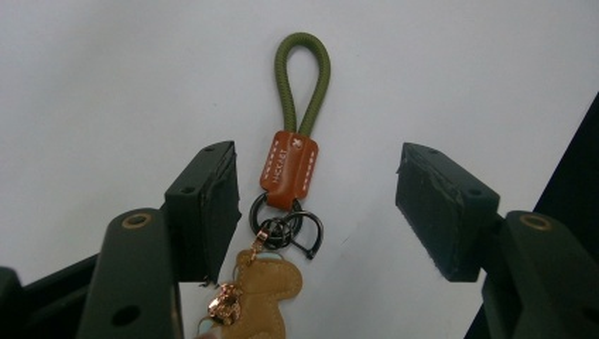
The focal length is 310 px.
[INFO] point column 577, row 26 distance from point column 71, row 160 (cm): 34.1
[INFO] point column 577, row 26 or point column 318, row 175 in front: point column 318, row 175
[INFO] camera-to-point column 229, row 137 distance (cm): 17.1
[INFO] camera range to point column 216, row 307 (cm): 14.8
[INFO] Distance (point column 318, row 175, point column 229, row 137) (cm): 5.4
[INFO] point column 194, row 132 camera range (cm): 16.8
